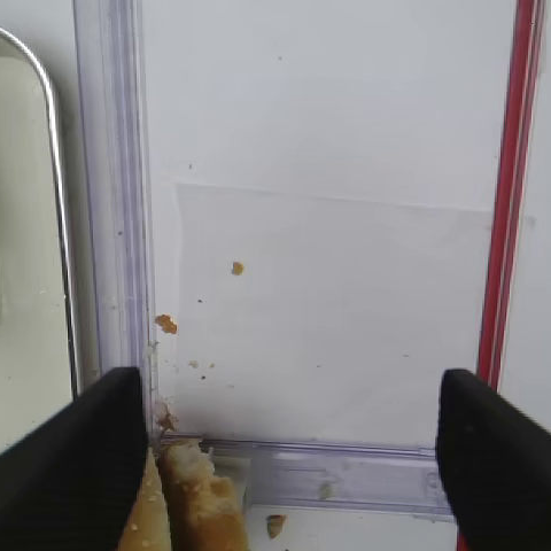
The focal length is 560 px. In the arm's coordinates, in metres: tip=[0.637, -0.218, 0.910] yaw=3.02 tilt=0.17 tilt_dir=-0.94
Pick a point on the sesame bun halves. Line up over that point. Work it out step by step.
Sesame bun halves: pixel (193, 498)
Where the gripper would land: (325, 254)
Offset right in the image: about -0.045 m
Offset up in the image: about -0.079 m
Image right, in the arm's axes = (cos(yaw), sin(yaw)) = (cos(3.02), sin(3.02)) = (-0.993, 0.121)
Image up, in the arm's axes = (-sin(yaw), cos(yaw)) = (-0.121, -0.993)
Move = offset right * image right + offset up * image up = -0.045 * (-0.993, 0.121) + (-0.079) * (-0.121, -0.993) = (0.054, 0.073) m
Target = tip + move = (0.637, -0.218) + (0.054, 0.073) = (0.691, -0.145) m
Length of the move = sqrt(0.054^2 + 0.073^2) = 0.091 m
Lined up before moving (within 0.02 m)? 0.091 >= 0.02, so no
